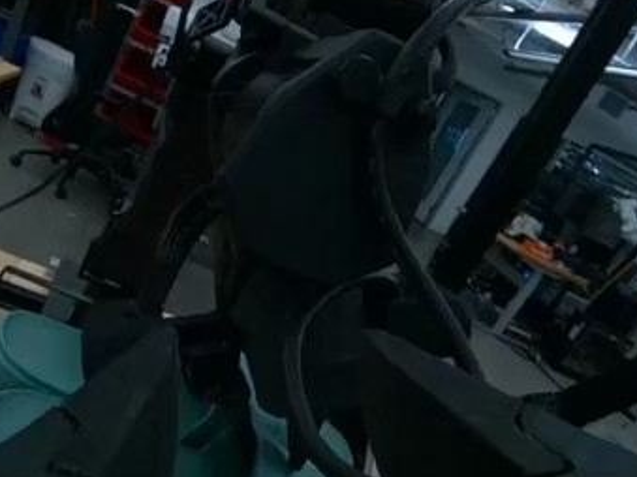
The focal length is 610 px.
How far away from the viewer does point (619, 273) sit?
5.026m

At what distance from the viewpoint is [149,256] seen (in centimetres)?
62.9

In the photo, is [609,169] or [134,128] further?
[609,169]

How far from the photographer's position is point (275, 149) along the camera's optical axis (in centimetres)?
18.4

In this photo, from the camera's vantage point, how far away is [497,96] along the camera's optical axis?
213.38 inches

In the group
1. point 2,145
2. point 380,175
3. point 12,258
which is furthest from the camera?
point 2,145

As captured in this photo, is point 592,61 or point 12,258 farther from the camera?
point 12,258

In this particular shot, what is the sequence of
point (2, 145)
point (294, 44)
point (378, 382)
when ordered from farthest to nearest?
1. point (2, 145)
2. point (294, 44)
3. point (378, 382)

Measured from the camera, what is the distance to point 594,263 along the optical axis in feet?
16.734

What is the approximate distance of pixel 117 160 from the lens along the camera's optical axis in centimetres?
374.5

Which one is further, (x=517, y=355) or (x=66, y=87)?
(x=517, y=355)

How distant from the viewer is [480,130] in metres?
5.388

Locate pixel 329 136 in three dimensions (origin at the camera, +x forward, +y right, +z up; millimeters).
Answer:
(189, 3, 31)

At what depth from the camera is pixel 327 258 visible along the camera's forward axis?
7.81 inches

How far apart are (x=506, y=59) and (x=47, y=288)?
207.59 inches

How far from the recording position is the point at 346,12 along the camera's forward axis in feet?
0.823

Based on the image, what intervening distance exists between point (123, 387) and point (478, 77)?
5671 mm

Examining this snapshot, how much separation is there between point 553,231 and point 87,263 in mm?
5152

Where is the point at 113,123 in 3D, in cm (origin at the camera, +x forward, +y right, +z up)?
(373.8, -130.2, 73.8)

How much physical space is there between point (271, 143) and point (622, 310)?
533.4cm

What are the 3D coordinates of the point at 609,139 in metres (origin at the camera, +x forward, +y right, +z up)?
(5.559, 2.383, 0.816)

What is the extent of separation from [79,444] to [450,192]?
5489mm
